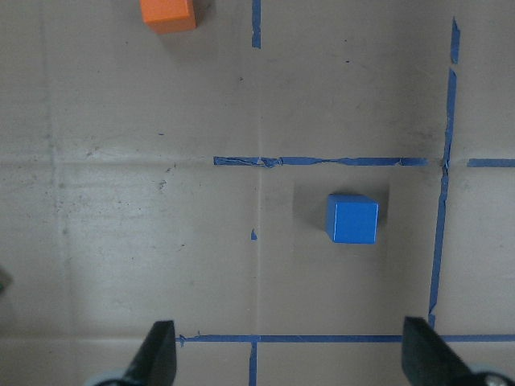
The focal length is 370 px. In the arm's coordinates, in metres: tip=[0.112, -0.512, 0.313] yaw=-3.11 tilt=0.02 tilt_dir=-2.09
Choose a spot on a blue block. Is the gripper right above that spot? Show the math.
Blue block: at (351, 220)
Going straight down, the gripper lands at: (267, 214)
Gap right in the image: about 0.093 m
Gap up in the image: about -0.001 m
Image right, in the arm's axes = (cos(yaw), sin(yaw)) = (cos(-3.11), sin(-3.11)) = (-1.000, -0.032)
Image up, in the arm's axes = (-sin(yaw), cos(yaw)) = (0.032, -1.000)
Move = gap right * image right + gap up * image up = 0.093 * (-1.000, -0.032) + (-0.001) * (0.032, -1.000) = (-0.093, -0.002) m
New position = tip + move = (0.112, -0.512) + (-0.093, -0.002) = (0.019, -0.514) m
Distance to move = sqrt((-0.093)^2 + (-0.002)^2) = 0.093 m
Lined up (within 0.02 m)? 0.093 >= 0.02, so no
